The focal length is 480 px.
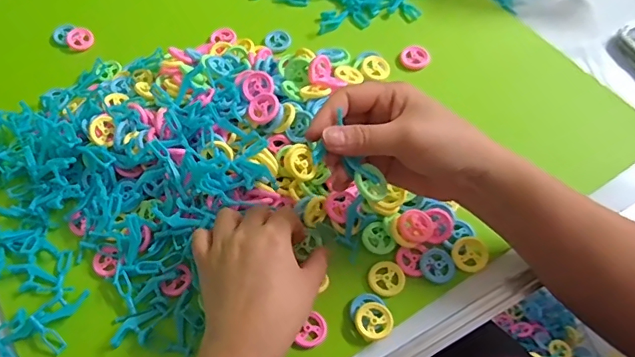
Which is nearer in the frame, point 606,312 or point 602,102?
point 606,312

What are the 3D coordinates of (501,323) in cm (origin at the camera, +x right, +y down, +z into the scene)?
(28.6, 23.3, 80.5)

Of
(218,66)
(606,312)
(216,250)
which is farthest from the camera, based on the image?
(218,66)

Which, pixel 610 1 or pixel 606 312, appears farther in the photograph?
pixel 610 1

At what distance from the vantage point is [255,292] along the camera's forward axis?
32.1 cm

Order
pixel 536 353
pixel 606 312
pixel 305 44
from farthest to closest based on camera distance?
pixel 536 353
pixel 305 44
pixel 606 312

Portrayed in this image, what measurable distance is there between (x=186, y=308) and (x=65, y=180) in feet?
0.549

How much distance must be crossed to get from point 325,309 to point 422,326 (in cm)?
7.8

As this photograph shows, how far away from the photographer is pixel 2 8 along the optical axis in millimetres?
573

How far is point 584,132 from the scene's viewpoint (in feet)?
1.808

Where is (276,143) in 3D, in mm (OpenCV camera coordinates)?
(-41, -32, 453)

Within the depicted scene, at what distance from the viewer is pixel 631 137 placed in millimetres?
524

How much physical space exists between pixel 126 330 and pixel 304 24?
37.5 centimetres

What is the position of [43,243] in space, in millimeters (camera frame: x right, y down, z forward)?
(-251, 59, 407)

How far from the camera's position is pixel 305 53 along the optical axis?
49.4 cm

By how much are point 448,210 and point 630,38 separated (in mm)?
289

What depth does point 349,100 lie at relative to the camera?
360mm

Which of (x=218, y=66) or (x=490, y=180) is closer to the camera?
(x=490, y=180)

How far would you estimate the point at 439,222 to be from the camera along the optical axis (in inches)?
16.98

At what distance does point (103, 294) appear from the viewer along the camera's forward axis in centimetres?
40.2

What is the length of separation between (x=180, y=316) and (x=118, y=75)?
271 mm

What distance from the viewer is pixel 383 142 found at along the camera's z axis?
13.35 inches

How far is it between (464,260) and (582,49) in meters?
0.289
